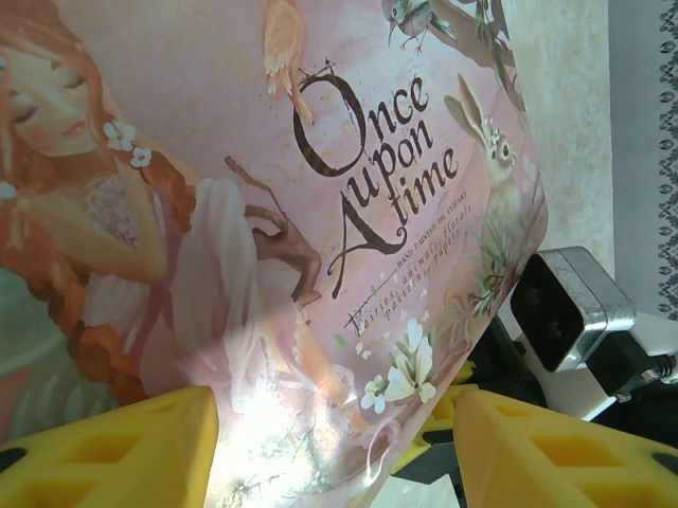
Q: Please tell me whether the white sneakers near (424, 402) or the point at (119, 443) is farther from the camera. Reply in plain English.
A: I can't spot any white sneakers.
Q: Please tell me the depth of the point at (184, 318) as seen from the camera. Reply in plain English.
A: The distance between the camera and the point at (184, 318) comes out to 9.1 cm.
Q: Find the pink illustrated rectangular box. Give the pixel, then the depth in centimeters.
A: (318, 213), 11.4 cm
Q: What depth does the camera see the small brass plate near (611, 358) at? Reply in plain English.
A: I don't see a small brass plate.
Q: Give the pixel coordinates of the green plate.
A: I can't find the green plate in this picture.
